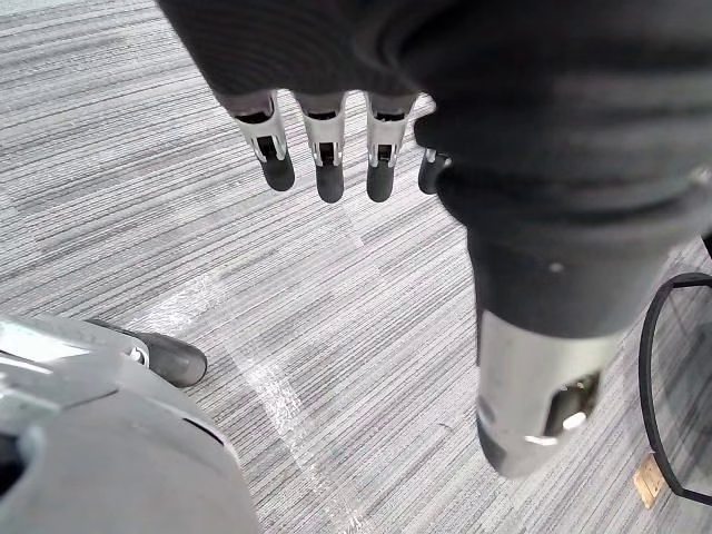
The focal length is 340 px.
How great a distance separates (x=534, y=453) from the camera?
8.5 centimetres

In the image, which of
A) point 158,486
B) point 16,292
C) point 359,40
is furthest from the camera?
point 16,292

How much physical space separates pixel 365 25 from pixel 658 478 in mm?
1258

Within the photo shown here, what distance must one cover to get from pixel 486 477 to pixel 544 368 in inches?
29.44

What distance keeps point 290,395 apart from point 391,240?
34.5 centimetres

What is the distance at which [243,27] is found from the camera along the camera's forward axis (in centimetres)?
6.4

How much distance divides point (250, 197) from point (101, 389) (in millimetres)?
426

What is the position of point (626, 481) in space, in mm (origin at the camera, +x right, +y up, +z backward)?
(646, -503, -829)

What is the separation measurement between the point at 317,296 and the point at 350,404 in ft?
0.660

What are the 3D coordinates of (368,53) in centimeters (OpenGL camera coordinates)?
(0.1, 4.2, -6.4)

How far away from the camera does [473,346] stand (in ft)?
2.360

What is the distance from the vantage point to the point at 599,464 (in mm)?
802

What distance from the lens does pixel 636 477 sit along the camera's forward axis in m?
0.845

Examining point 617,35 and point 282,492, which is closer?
point 617,35

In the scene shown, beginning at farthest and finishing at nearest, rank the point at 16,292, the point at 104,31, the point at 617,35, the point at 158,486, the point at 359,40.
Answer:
the point at 104,31, the point at 16,292, the point at 158,486, the point at 359,40, the point at 617,35

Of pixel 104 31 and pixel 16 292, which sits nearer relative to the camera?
pixel 16 292

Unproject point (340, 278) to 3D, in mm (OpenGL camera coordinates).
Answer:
(-46, -2, -630)

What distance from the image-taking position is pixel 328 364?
0.596 meters

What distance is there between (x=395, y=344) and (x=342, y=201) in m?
0.296

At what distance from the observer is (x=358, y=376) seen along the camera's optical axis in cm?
61.2

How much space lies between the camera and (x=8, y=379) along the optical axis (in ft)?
0.638

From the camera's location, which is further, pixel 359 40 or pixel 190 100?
pixel 190 100

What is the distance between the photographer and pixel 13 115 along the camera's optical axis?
485 millimetres
